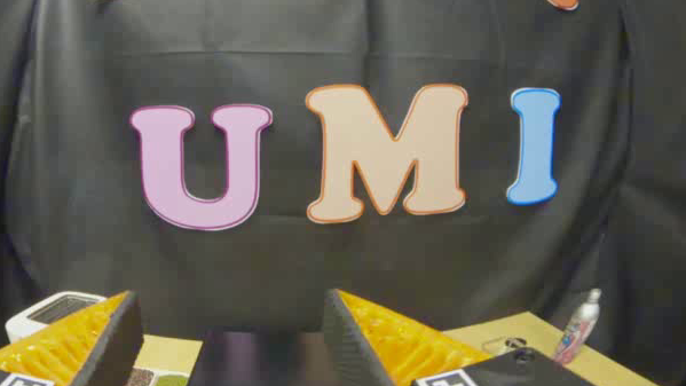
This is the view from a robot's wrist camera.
how far away is the spot at pixel (518, 171) from the camera in this shot
[1] 840 mm
[2] 1676 mm
Answer:
1
Check: the spot at pixel (128, 229) nearer than 1500 mm to camera?
[1] No
[2] Yes
Answer:
2
How far do you reckon the spot at pixel (252, 261) is from the spot at pixel (1, 238)?
[1] 642 mm
[2] 1298 mm
Answer:
1
Please give distance of the spot at pixel (128, 229) from the spot at pixel (352, 282).
[1] 258 mm
[2] 506 mm
[3] 131 mm
Answer:
2
Does the spot at pixel (352, 282) sit beyond the 1400 mm mark from the camera?
[1] Yes
[2] No
Answer:
2
Please give distance of the spot at pixel (4, 80) from the spot at pixel (518, 171).
[1] 580 mm
[2] 269 mm
[3] 1249 mm
[4] 125 mm
Answer:
3
What's the z-distance of the spot at pixel (4, 80) from the camera?
[1] 562 mm
[2] 272 mm
Answer:
1
